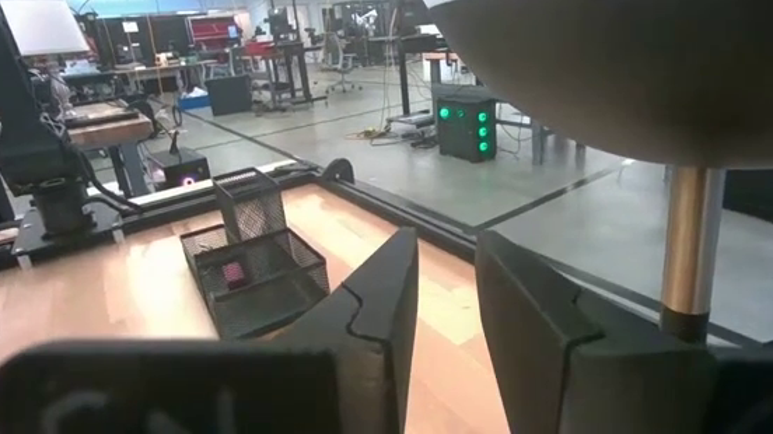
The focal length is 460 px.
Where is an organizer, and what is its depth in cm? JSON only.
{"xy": [255, 293], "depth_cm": 43.0}
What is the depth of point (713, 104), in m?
0.087
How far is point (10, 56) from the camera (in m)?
0.538
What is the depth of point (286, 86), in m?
5.021
